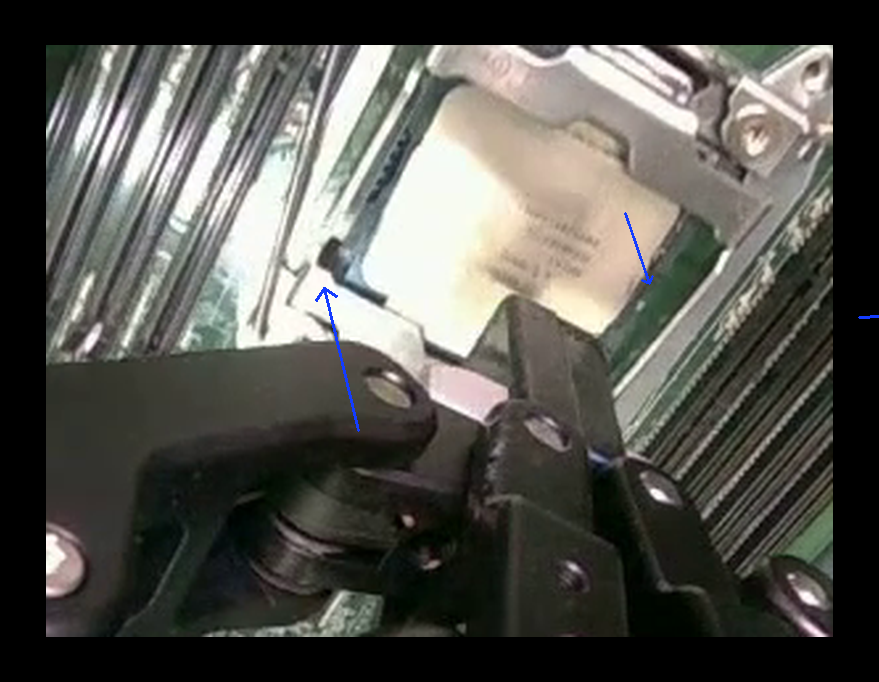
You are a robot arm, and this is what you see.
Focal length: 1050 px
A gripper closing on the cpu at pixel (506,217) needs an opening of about 4.4 centimeters.
